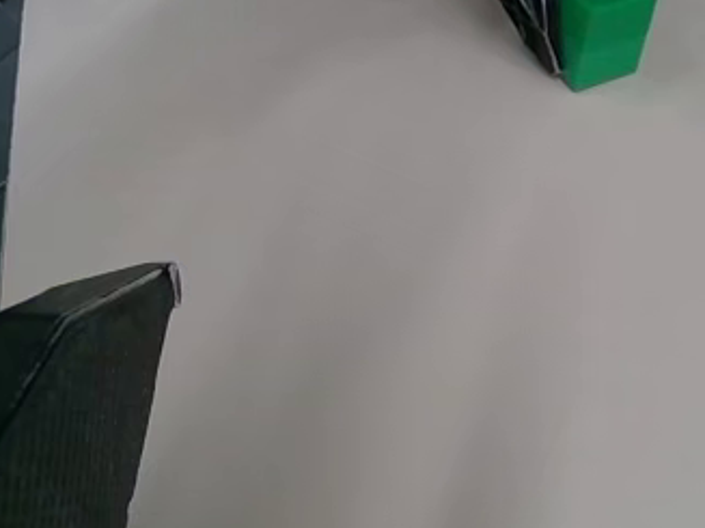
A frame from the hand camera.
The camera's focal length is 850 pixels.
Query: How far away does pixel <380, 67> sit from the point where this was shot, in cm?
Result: Around 34.0 centimeters
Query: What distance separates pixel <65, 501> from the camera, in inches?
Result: Around 2.9 inches
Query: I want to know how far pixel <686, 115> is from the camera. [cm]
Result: Around 31.2 centimeters
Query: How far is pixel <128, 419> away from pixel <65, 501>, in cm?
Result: Around 1.5 centimeters
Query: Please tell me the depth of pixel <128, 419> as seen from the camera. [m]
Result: Around 0.087 meters
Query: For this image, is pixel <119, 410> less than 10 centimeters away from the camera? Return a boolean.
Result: True
